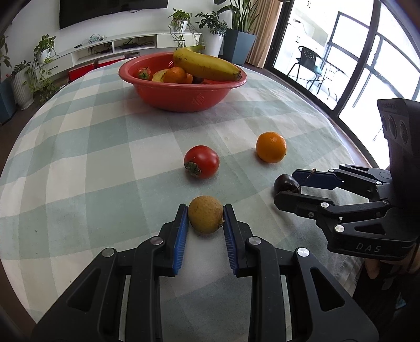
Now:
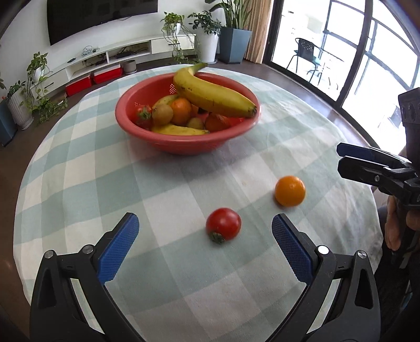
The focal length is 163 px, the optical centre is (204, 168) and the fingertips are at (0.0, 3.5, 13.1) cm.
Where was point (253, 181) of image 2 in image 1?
[236, 139]
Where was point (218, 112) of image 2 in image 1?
[208, 77]
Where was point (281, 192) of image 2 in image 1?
[261, 145]
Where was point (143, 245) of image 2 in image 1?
[119, 179]
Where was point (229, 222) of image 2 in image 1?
[207, 157]
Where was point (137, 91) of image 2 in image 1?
[140, 61]
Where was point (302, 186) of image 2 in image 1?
[283, 143]
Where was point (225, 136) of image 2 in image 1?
[210, 86]
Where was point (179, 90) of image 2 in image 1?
[177, 62]
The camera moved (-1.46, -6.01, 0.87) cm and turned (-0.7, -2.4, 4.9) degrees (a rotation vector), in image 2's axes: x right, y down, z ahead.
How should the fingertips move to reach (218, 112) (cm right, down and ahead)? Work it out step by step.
Match in image 1: (208, 77)
Lens distortion: too large to triangulate
Depth ≈ 18.5 cm
Right of the camera ≈ 1.6 cm
Down from the camera ≈ -6.7 cm
Offset = (right, down, depth) − fingertips = (1.6, -6.7, 18.5) − (0.0, 3.5, 13.1) = (1.6, -10.2, 5.4) cm
Between the fingers? no
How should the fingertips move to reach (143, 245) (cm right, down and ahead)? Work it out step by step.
Match in image 1: (119, 179)
Lens distortion: too large to triangulate
Depth ≈ 13.6 cm
Right of the camera ≈ -6.0 cm
Down from the camera ≈ 7.5 cm
Offset = (right, down, depth) − fingertips = (-6.0, 7.5, 13.6) − (0.0, 3.5, 13.1) = (-6.0, 4.0, 0.5) cm
Between the fingers? no
